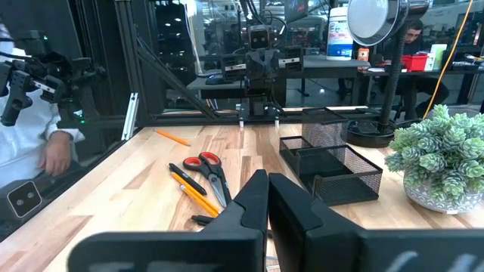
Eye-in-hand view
Q1. Along the line the hand is pointing, how far ahead of the fingertips does the scissors at (206, 165) lie?
A1. 35.4 cm.

Q2. How far do the fingertips need to slide left or right to match up with the black pen at (174, 168)?
A2. 15.4 cm to the left, approximately.

Q3. By how much should the gripper move forward to bring its tips level with the black pen at (174, 168)?
A3. That'd be 33.7 cm.

Q4. Check whether the scissors at (206, 165) lies right of the TCP. Write 1 for yes and 0 for no.
A4. 0

